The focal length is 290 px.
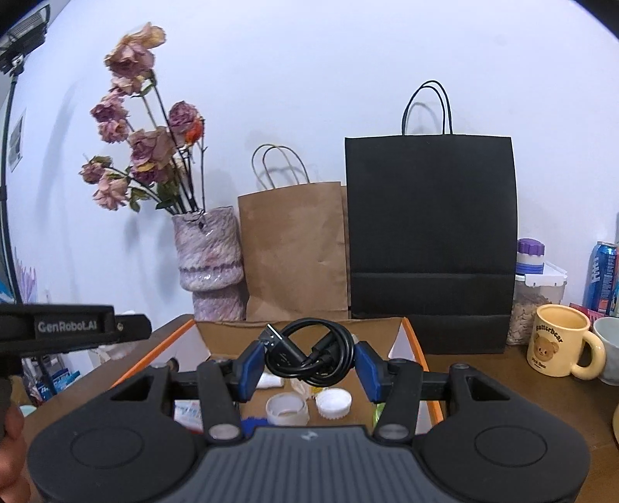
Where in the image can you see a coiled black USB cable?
(310,354)

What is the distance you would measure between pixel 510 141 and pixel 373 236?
0.25m

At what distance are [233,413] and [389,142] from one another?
0.40m

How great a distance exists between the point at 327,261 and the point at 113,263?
2.369ft

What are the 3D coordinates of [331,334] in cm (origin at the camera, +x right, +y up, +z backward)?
(1.1, -2.8, -14.5)

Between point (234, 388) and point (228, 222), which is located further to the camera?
point (228, 222)

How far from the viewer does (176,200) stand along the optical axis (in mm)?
489

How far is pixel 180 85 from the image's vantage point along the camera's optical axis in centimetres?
52.9

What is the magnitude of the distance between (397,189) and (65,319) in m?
0.39

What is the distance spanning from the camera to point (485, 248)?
13.70 inches

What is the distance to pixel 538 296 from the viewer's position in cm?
34.1

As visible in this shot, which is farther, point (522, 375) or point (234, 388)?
point (522, 375)

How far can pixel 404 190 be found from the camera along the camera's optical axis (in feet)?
1.22

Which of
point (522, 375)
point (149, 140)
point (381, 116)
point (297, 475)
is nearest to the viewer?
point (297, 475)

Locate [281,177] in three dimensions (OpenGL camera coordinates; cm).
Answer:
(-5.6, 19.6, -52.8)

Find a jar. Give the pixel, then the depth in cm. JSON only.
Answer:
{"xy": [536, 294], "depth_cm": 34.3}

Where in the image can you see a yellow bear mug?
(558, 341)

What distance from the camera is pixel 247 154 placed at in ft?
1.75

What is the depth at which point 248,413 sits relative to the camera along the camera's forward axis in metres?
0.31

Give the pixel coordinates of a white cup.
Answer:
(609, 348)

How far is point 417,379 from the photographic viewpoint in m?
0.08
